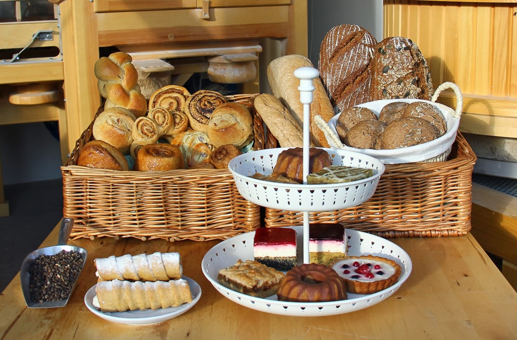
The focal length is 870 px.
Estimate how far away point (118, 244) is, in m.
1.508
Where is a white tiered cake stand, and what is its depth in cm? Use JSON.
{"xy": [305, 205], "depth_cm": 118.3}
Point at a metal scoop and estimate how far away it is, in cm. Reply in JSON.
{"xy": [49, 252], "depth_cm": 139.2}
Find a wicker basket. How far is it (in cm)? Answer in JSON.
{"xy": [158, 199], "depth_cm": 148.0}
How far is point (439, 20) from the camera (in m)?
1.860
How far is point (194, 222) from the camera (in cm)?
150.1
